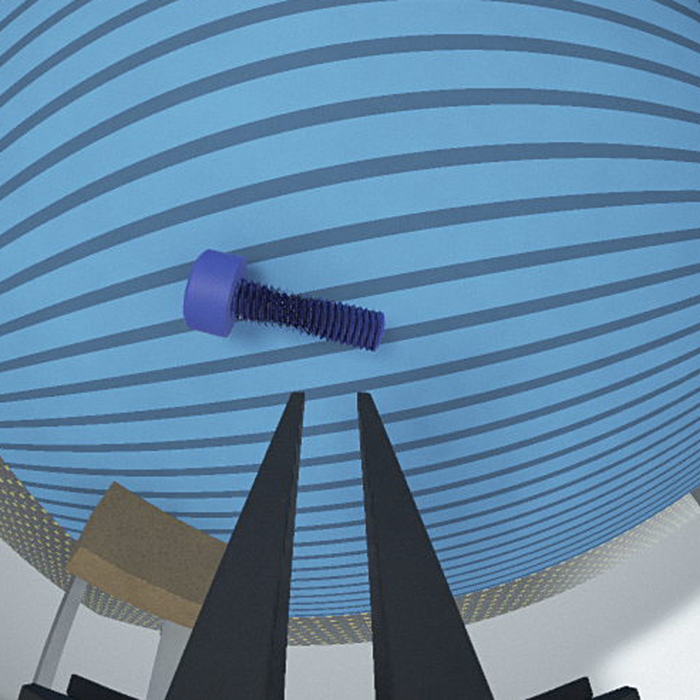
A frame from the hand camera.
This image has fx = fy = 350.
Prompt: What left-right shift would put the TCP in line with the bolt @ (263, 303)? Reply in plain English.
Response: My estimate is 1.1 inches to the left.

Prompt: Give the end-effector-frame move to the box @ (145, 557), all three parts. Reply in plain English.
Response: Travel 6.0 inches to the left, 7.2 inches down and 0.2 inches forward.

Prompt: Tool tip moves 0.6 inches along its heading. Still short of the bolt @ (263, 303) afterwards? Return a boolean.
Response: True

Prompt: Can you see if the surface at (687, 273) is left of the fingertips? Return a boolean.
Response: False

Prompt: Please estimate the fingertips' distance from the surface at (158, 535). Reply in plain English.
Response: Looks like 9.5 inches.

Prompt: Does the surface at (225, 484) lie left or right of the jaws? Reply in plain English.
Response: Should be left.

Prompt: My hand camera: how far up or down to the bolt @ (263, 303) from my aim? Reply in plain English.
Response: It's 1.0 inches up.

